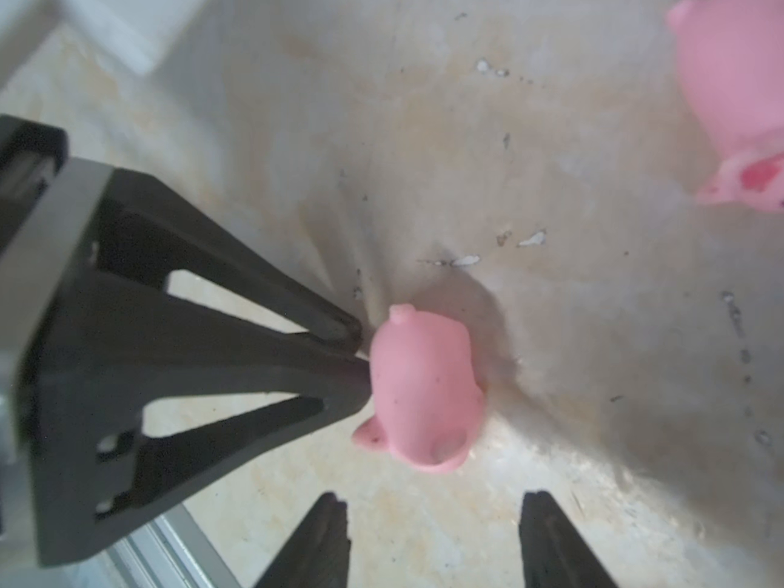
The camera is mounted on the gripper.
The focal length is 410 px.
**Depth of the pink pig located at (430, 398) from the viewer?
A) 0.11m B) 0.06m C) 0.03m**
A)

